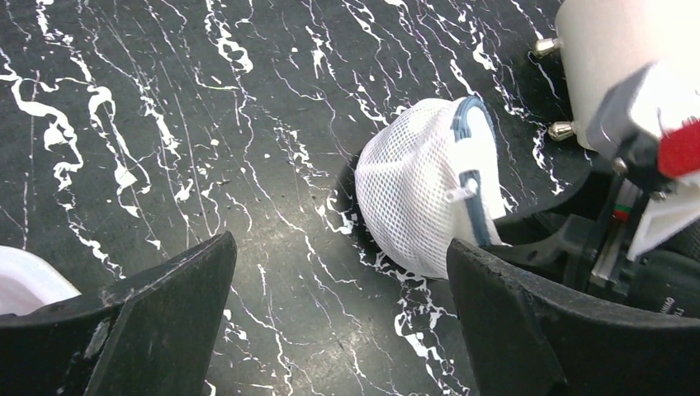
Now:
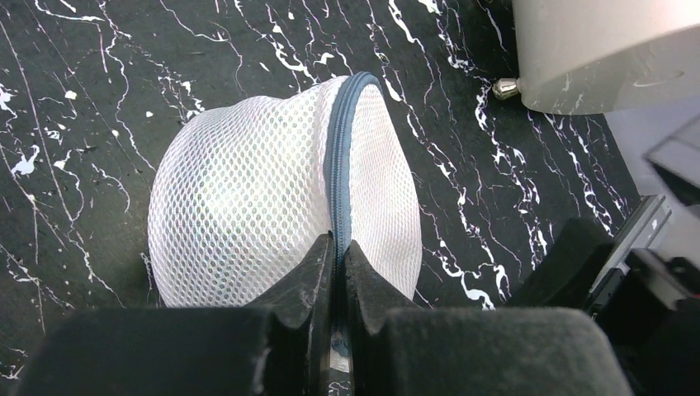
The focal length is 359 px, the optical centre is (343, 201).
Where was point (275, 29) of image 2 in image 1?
[359, 88]
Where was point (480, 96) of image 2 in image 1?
[536, 139]
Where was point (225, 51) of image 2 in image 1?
[322, 107]
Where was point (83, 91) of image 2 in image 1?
[223, 139]
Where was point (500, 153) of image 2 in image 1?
[560, 189]
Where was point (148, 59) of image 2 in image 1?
[268, 115]
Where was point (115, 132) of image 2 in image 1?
[243, 169]
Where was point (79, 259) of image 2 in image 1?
hidden
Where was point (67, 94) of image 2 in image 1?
[212, 142]
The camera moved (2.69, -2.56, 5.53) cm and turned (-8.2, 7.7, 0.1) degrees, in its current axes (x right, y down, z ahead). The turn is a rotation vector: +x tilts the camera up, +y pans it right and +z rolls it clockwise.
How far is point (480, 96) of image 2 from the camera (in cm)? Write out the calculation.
Match in image 1: (536, 139)
Lens distortion: small
Without the rotation = (536, 139) rotated by (8.2, -7.7, -0.1) degrees = (483, 90)
Disparity in y = 90 - 96 = -6 px, too small to triangulate
Depth by eye ≈ 42.4 cm
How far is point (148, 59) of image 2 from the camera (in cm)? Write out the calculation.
Match in image 1: (268, 115)
Lens distortion: small
Without the rotation = (268, 115) rotated by (8.2, -7.7, -0.1) degrees = (211, 54)
Disparity in x = 211 - 148 = 63 px
Pixels from centre = 211 - 343 = -132 px
Depth = (focal length × move right - pixels from centre × move ahead) / disparity = (359 × 2.69 - (-132) × 5.53) / 63 = (965.71 - (-729.96)) / 63 = 1695.67 / 63 = 26.9 cm
